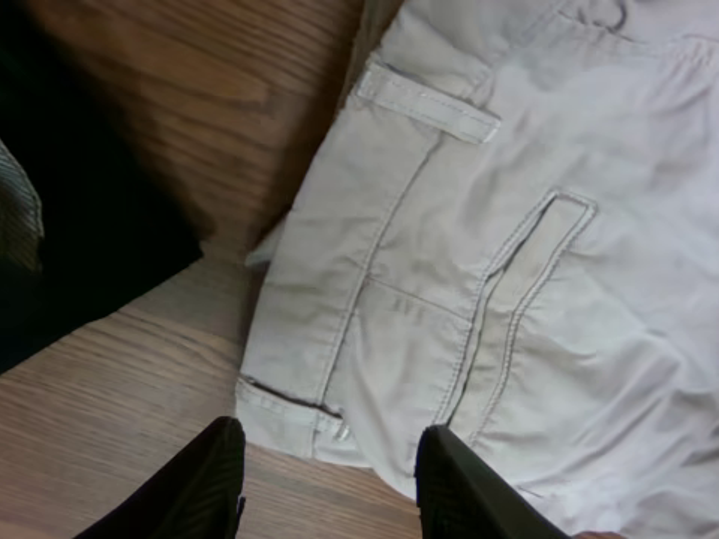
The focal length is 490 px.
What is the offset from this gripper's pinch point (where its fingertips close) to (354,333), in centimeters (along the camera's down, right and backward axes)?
(-0.8, 0.3, -10.9)

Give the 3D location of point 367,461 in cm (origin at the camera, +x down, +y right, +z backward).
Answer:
(8.6, 0.3, -21.8)

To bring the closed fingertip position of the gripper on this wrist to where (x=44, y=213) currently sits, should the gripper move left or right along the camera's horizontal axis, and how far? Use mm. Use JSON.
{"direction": "left", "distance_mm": 115}

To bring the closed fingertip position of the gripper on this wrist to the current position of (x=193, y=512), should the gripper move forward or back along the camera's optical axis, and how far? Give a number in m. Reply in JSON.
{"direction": "back", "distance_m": 0.030}

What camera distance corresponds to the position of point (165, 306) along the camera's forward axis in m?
0.235

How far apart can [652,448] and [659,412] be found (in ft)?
0.060

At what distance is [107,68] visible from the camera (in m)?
0.197

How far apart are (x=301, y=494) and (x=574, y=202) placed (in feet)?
0.712

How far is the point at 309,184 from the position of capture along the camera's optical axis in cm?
18.5

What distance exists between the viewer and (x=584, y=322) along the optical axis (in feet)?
0.723

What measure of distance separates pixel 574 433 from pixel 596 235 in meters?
0.091

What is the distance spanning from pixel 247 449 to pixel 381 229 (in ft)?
0.510

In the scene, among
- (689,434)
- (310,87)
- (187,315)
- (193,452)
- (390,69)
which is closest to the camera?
(193,452)

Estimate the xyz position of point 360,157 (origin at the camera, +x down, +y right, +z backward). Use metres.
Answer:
(-0.042, 0.000, -0.182)

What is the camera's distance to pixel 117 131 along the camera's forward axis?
0.206 meters

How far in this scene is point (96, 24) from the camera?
192mm

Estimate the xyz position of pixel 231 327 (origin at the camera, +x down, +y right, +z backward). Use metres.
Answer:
(0.029, -0.065, -0.242)

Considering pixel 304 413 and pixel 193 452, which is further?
pixel 304 413

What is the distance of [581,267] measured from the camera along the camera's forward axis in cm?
21.2

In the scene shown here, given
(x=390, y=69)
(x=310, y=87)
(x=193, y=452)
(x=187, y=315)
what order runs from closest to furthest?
(x=193, y=452)
(x=390, y=69)
(x=310, y=87)
(x=187, y=315)

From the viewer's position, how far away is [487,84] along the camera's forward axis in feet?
0.581

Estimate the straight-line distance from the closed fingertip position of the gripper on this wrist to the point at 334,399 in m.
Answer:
0.115

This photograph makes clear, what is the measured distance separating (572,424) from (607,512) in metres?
0.070

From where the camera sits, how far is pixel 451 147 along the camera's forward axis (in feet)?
0.617

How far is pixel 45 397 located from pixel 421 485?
0.235 metres

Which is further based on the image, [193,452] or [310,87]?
[310,87]

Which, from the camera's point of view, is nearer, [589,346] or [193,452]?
[193,452]
